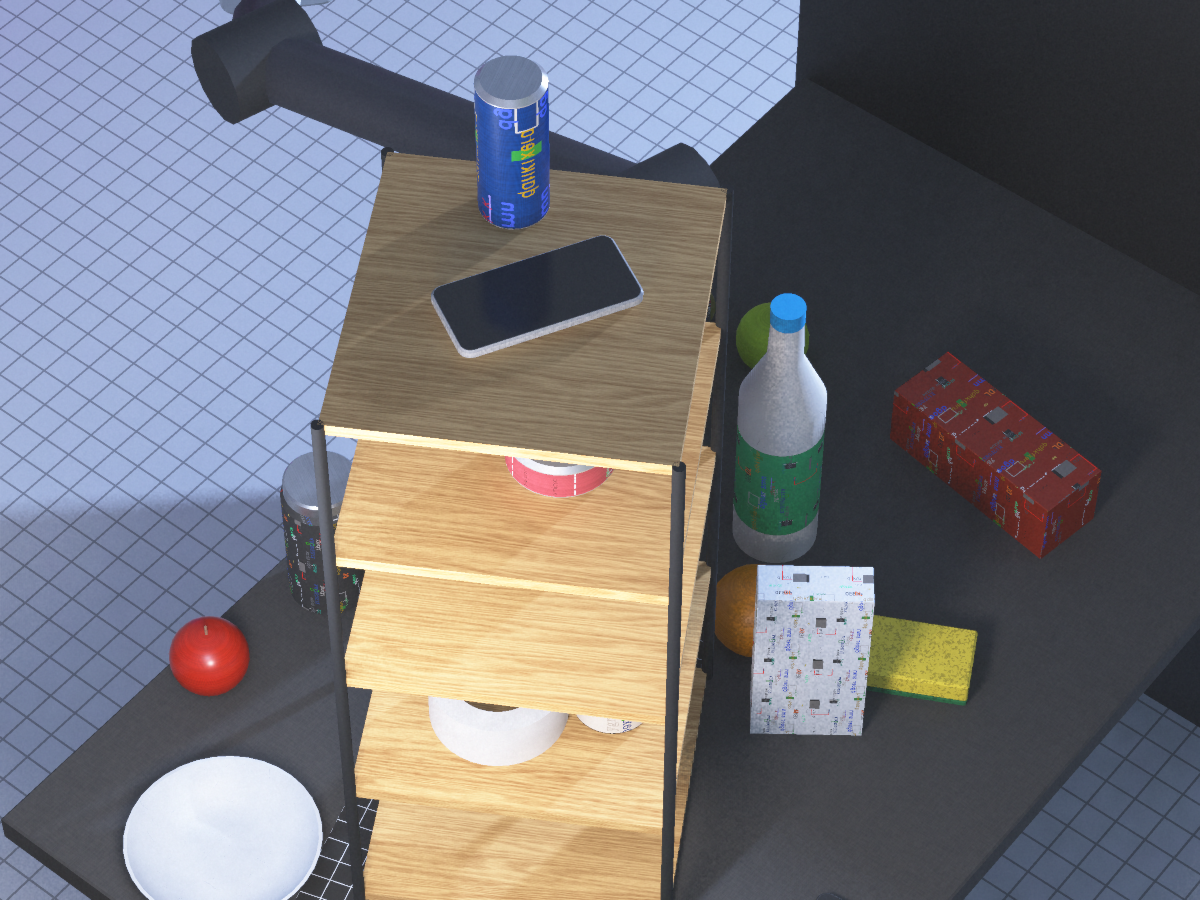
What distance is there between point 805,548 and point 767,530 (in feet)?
0.17

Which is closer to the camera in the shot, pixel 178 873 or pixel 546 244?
pixel 546 244

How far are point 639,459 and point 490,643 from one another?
0.33m

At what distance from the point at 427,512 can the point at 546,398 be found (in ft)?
0.58

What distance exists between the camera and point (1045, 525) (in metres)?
3.26

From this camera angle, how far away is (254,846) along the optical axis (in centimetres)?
309.6

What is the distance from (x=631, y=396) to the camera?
2.61 meters

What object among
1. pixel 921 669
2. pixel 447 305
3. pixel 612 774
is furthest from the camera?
pixel 921 669

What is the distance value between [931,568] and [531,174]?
2.539 feet

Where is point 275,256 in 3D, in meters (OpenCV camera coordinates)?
(-0.384, -0.229, 4.372)

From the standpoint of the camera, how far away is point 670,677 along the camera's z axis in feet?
9.04

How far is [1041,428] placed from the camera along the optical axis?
3.30m

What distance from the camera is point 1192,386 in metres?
3.42

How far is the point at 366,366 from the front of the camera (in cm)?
262.8

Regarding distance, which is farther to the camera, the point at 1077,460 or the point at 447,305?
the point at 1077,460

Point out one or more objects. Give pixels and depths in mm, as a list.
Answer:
- box (811, 649): 3079 mm
- phone (536, 296): 2659 mm

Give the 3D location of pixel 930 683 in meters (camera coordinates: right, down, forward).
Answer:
(0.284, 0.201, 3.178)

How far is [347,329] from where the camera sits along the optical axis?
2.65 metres
